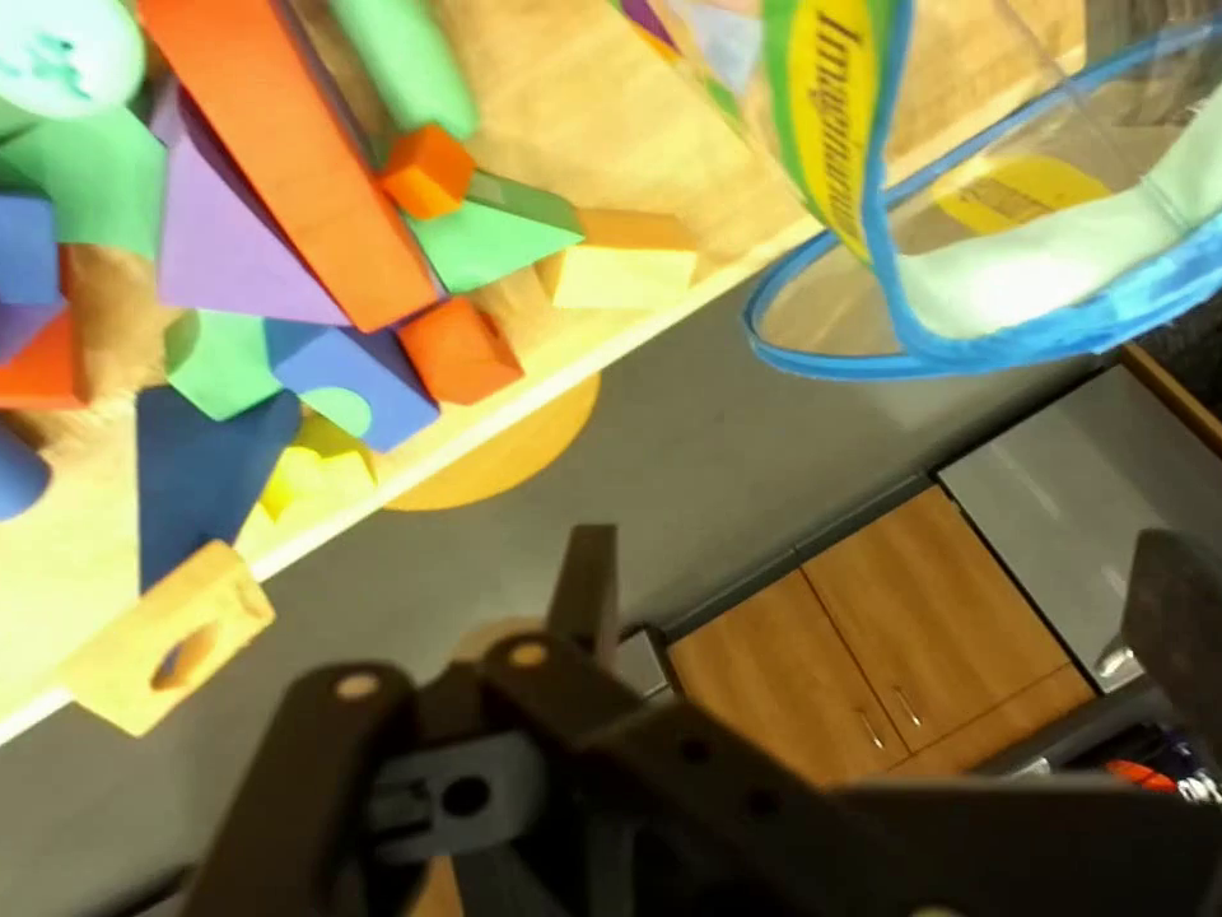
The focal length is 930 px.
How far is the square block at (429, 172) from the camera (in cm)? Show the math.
Real size ~ 3.7 cm
Opposite edges: (401, 208), (455, 139)
Size in the image = sqrt((455 - 401)**2 + (208 - 139)**2) = 88 px
Depth = focal length * real size / size in the image = 930 * 3.7 / 88 = 39.1 cm
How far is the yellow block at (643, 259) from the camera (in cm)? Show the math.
Real size ~ 8.0 cm
Opposite edges: (546, 259), (696, 259)
Size in the image = 696 - 546 = 150 px
Depth = focal length * real size / size in the image = 930 * 8.0 / 150 = 49.6 cm
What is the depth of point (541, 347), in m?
0.54
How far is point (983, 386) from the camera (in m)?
2.40
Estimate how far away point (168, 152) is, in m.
0.33
